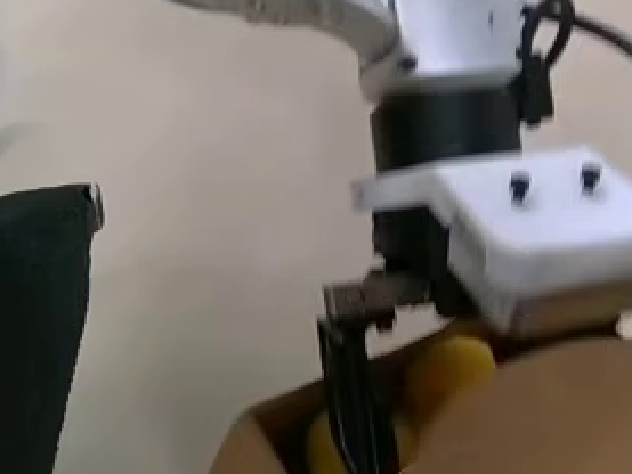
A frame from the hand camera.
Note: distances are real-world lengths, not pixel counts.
How much is the distance from point x=224, y=450 to point x=624, y=285? Tell me briefly.

Approximately 0.140m.

Depth reading at point x=434, y=30? Answer in a sentence.

The depth is 0.255m.

Can you tell how far point x=140, y=281 is from the camera? Tell me briefly.

Estimated at 0.387m.

From this vantage point, how far off is point x=434, y=217? Answer in a sentence.

I'd estimate 0.249m.

Looking at this photo, is point x=224, y=450 or point x=624, y=285 farther from where the picture was taken? Answer in a sentence.

Point x=224, y=450 is further away.

What's the 3D distance point x=434, y=30 to point x=140, y=281? Answer in a sentence.

It comes to 0.187m.

